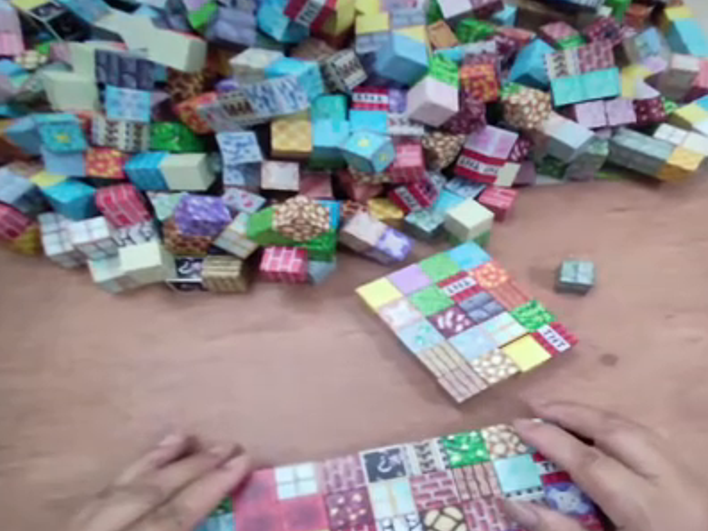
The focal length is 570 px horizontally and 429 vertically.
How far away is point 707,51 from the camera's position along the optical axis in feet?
1.455

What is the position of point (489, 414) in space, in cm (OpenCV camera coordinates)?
(7.3, 10.6, 28.7)

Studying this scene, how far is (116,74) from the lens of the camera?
0.327 meters

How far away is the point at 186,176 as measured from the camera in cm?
34.4

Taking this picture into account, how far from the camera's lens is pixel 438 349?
0.968 ft

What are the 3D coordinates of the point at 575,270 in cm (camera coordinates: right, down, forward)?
(13.1, 0.4, 31.8)

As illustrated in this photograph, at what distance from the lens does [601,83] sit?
0.339m

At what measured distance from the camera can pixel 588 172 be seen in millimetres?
374

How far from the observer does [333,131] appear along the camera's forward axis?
1.049 feet

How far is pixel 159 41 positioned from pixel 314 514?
324mm

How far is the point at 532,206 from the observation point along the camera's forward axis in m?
0.372

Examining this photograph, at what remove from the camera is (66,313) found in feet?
1.144

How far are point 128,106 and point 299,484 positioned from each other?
27.2 centimetres

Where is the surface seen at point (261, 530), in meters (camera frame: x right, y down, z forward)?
(-0.040, 0.156, 0.249)
